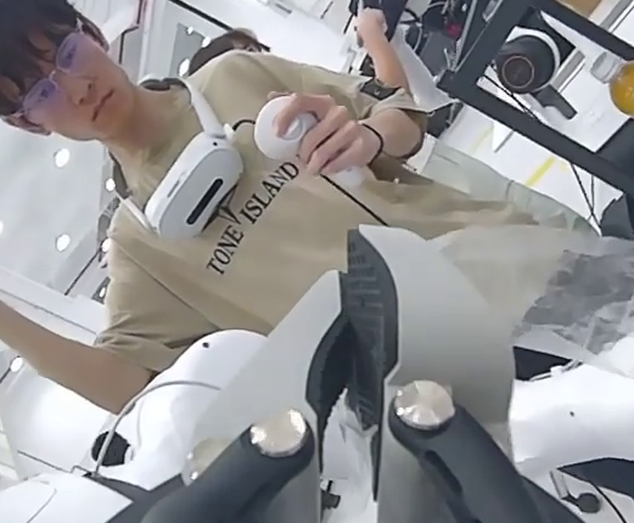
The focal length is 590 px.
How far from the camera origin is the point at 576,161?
66.6 centimetres

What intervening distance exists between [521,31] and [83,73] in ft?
3.08

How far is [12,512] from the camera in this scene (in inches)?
14.03

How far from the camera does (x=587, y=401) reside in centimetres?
47.0

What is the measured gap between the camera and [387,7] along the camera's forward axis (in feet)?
4.45

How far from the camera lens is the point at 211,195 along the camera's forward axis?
811mm

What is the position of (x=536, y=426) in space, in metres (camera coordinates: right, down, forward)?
(0.194, 0.155, 0.515)

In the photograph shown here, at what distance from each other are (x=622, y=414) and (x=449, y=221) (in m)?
0.36

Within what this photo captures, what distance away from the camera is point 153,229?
0.80m

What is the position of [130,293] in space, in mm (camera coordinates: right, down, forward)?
(-270, 58, 882)

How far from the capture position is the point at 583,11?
4.925 feet

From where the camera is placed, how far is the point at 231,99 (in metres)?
0.80

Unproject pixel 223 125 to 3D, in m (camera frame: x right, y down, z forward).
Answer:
(-0.129, -0.171, 0.802)

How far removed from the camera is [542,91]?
1.37 metres

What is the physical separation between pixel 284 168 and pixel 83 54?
11.54 inches

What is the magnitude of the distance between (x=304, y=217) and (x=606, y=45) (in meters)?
0.51

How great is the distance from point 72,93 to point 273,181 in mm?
280
